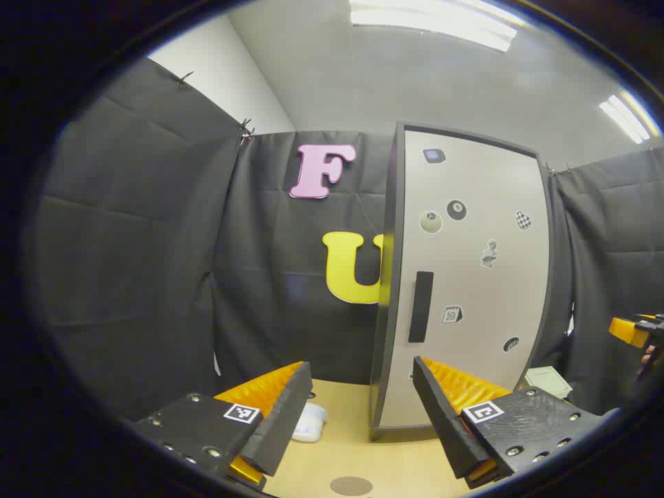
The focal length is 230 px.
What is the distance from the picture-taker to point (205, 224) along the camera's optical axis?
0.94 meters

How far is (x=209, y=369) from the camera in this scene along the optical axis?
82.2 centimetres

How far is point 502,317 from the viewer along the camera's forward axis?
0.34m

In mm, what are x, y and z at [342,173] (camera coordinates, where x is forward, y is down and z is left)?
(1038, -422, -41)

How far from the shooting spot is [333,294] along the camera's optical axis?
939 millimetres

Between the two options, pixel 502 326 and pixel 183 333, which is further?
pixel 183 333

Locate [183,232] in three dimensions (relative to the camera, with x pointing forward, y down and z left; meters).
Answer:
(0.815, -0.083, 0.660)

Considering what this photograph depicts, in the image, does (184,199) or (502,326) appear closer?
(502,326)

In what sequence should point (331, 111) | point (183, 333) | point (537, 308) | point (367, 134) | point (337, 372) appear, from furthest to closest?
point (331, 111) > point (367, 134) > point (337, 372) > point (183, 333) > point (537, 308)

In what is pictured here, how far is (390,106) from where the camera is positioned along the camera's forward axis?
2233 millimetres

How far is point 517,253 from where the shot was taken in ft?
1.13

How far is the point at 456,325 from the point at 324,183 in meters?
0.92

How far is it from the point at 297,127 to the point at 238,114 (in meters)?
1.49

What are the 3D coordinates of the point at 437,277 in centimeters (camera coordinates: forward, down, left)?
(37.5, 6.0, -19.5)

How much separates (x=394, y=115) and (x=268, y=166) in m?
2.30

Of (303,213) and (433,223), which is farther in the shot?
(303,213)

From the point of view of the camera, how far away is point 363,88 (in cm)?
207.0

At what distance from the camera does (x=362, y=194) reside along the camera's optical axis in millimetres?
1010

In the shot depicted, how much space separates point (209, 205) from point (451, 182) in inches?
40.42

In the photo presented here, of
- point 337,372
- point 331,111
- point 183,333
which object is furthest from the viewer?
point 331,111

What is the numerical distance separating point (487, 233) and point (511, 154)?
26.9 cm

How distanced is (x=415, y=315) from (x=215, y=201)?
1054 millimetres

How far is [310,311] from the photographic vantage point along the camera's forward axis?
3.110 ft
